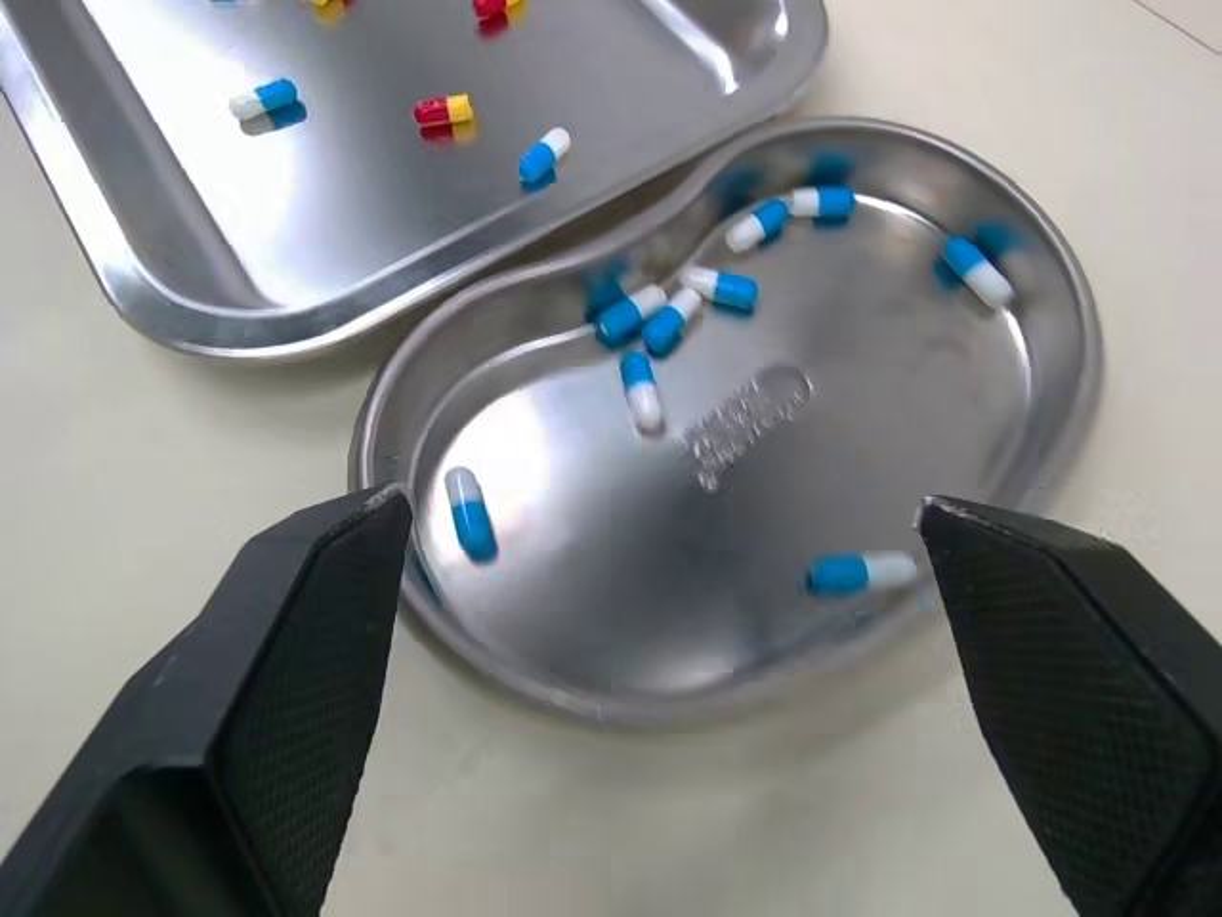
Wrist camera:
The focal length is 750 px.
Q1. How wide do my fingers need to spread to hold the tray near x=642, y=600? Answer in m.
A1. 0.111 m

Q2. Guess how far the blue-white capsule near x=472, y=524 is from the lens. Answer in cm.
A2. 16.7 cm

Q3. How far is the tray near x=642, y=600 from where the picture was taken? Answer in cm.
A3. 16.6 cm

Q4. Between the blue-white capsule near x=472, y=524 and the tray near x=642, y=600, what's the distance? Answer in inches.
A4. 1.6 in

